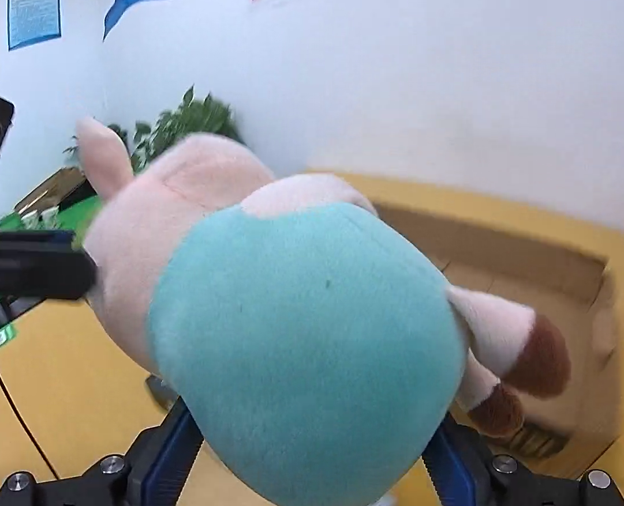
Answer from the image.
camera range to the point at <53, 169>:
186.3 centimeters
depth at the point at <251, 56>:
124.1 centimeters
measured depth of the point at <437, 166>:
102.4 centimeters
the point at <437, 166> → the point at <261, 412> length:
106.7 centimeters
more distant of the point at <43, 317> / the point at <500, 350>:
the point at <43, 317>
distance the point at <240, 454> to the point at <53, 169>:
254.2 centimeters
lens-to-point at <261, 412> distance:
8.4 centimeters
line length the point at <43, 317> to the point at <251, 56>:
117.7 centimeters
